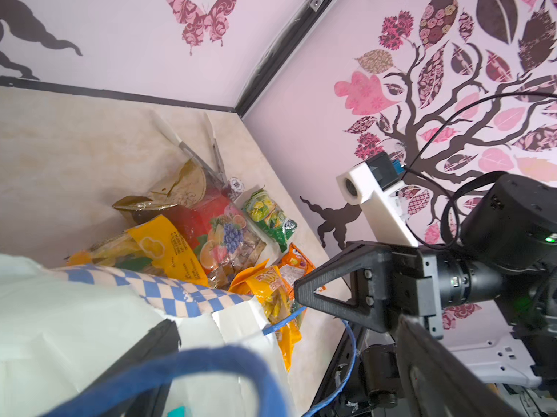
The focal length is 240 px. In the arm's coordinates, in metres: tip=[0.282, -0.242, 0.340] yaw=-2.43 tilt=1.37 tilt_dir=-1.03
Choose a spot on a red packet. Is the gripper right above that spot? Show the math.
Red packet: at (219, 229)
Going straight down, the gripper lands: below the picture
Gap right in the picture ≈ 0.068 m
Gap up in the picture ≈ 0.264 m
Picture right, in the arm's axes = (cos(yaw), sin(yaw)) = (cos(-2.43), sin(-2.43)) = (-0.757, -0.653)
Picture up, in the arm's axes = (-sin(yaw), cos(yaw)) = (0.653, -0.757)
Move = gap right * picture right + gap up * picture up = 0.068 * (-0.757, -0.653) + 0.264 * (0.653, -0.757) = (0.121, -0.244) m
New position = tip + move = (0.282, -0.242) + (0.121, -0.244) = (0.403, -0.486) m
Length of the move = sqrt(0.121^2 + (-0.244)^2) = 0.272 m
Lined up (within 0.02 m)? 0.272 >= 0.02, so no
